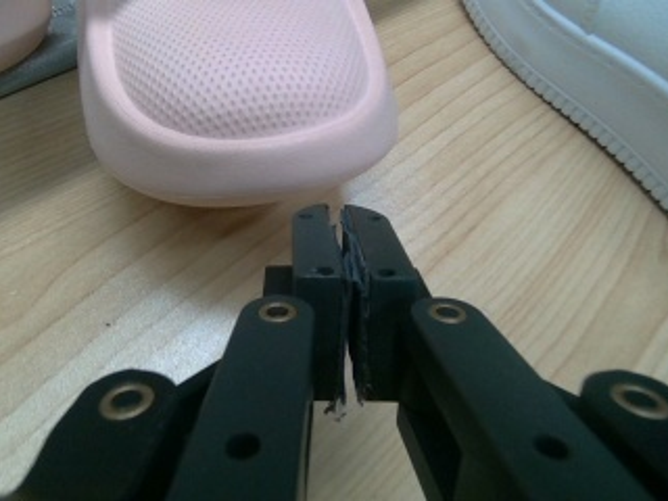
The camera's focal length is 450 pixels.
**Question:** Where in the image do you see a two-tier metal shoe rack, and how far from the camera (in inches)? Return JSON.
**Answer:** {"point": null, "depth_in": null}

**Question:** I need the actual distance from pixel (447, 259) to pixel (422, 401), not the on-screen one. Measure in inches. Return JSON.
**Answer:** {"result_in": 3.4}

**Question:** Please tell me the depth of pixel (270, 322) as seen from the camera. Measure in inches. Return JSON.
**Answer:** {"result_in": 2.8}

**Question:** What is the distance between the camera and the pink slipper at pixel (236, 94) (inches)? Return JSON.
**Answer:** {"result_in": 4.0}

